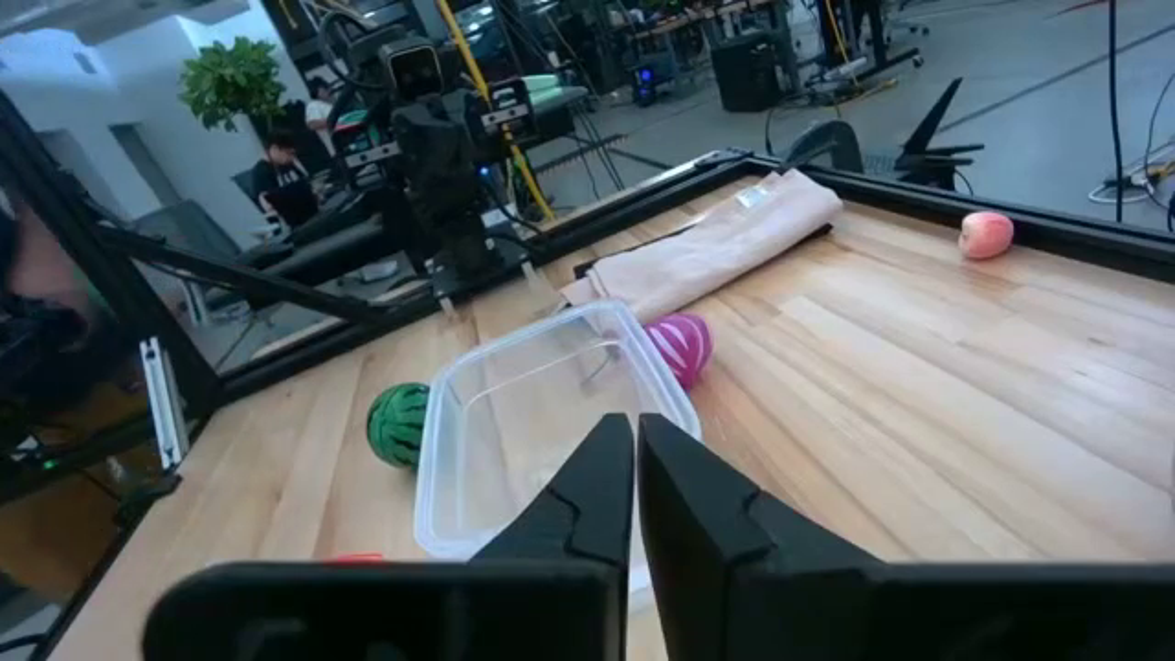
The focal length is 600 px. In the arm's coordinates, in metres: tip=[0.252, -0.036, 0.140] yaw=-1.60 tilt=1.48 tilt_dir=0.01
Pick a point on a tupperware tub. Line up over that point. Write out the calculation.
Tupperware tub: at (524, 393)
Where the gripper would land: below the image
Error right in the image ≈ -0.092 m
Error up in the image ≈ 0.230 m
Image right, in the arm's axes = (cos(yaw), sin(yaw)) = (cos(-1.60), sin(-1.60)) = (-0.029, -1.000)
Image up, in the arm's axes = (-sin(yaw), cos(yaw)) = (1.000, -0.029)
Move = error right × image right + error up × image up = -0.092 × (-0.029, -1.000) + 0.230 × (1.000, -0.029) = (0.233, 0.085) m
Target = tip + move = (0.252, -0.036) + (0.233, 0.085) = (0.485, 0.049) m
Length of the move = √(0.233² + 0.085²) = 0.248 m
Already lined up (within 0.02 m)? 0.248 ≥ 0.02, so no
